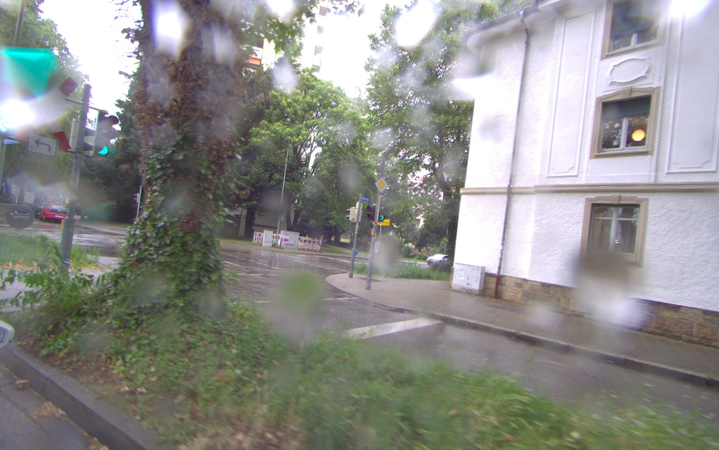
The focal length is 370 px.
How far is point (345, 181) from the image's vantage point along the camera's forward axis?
131 ft

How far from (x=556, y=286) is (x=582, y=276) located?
789 millimetres

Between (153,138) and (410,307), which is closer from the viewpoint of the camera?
(410,307)

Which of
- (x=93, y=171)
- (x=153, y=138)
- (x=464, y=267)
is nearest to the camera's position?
(x=93, y=171)

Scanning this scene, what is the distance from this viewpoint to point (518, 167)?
13177mm

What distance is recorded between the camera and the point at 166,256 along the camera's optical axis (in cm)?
386

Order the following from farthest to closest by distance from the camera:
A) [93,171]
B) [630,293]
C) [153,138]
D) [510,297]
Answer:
1. [153,138]
2. [510,297]
3. [630,293]
4. [93,171]

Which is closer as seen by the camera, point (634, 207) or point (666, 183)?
point (666, 183)

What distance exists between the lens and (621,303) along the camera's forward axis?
1027cm

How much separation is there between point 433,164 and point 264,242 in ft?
51.4

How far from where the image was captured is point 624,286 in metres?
10.4

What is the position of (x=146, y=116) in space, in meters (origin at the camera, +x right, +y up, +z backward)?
(-18.99, 10.15, -32.76)

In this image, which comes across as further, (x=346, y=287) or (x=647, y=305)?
(x=346, y=287)

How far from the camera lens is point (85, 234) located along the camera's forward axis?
656 centimetres

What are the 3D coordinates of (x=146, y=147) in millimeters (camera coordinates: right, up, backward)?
(-18028, 7042, -30995)

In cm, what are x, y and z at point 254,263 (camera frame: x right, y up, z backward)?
(-909, -235, -3147)

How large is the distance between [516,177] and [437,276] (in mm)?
8074

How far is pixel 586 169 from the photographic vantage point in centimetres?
1130

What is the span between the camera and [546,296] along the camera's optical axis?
11.7 m

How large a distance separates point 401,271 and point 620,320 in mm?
9358

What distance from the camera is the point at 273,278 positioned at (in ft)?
40.4

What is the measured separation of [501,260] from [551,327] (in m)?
4.30

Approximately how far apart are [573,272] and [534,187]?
2.94m
